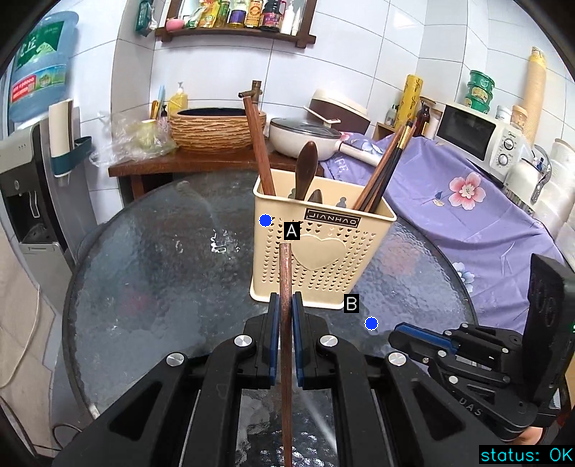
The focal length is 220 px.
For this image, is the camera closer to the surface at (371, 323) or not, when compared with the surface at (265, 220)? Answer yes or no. No.
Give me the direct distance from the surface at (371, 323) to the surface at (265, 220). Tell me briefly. Best guess: 21.1cm.
